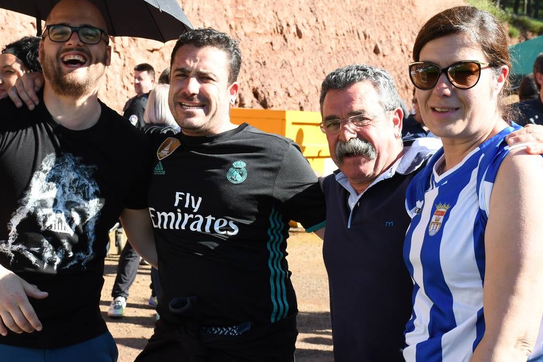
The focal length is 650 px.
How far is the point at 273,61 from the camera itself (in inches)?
889

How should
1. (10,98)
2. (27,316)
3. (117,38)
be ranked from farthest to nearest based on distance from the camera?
(117,38) → (10,98) → (27,316)

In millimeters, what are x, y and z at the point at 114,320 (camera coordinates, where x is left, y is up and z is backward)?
(1680, -1492, -6991)

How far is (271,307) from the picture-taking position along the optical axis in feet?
10.0

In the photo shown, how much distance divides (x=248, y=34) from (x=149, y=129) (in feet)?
61.0

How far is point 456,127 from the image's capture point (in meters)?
2.18

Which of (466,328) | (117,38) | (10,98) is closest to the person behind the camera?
(466,328)

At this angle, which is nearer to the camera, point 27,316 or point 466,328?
point 466,328

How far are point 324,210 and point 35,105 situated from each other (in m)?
1.44

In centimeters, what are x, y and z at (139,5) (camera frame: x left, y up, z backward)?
(71, 94, -346)

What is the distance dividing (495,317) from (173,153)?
1.82 m

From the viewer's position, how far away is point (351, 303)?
2.68m

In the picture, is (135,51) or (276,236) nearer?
(276,236)

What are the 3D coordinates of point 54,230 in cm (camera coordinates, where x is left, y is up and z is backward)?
(96, -22, -289)

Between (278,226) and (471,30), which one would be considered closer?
(471,30)

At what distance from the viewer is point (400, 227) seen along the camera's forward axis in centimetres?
262

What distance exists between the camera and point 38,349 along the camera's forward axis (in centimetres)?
288

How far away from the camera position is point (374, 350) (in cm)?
260

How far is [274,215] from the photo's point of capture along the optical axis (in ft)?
10.3

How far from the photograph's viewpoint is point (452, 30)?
223 cm

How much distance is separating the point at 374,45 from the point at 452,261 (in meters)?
27.2

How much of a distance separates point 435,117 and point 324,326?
17.6ft

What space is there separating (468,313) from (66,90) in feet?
6.48
